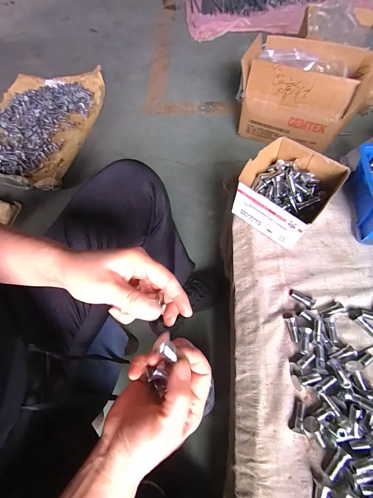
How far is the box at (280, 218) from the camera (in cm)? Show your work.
Endpoints: (311, 149), (257, 229)
Real size ≈ 17.5 cm
Size in pixels = √((311 - 257)² + (229 - 149)²) = 97 px
Focal length ≈ 240 px
Distance from the camera = focal length · real size / size in pixels = 240 · 17.5 / 97 = 43.3 cm
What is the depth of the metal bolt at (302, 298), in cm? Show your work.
Endpoints: (289, 291), (313, 306)
Real size ≈ 4.5 cm
Size in pixels = √((313 - 289)² + (306 - 291)²) = 28 px
Distance from the camera = focal length · real size / size in pixels = 240 · 4.5 / 28 = 38.6 cm
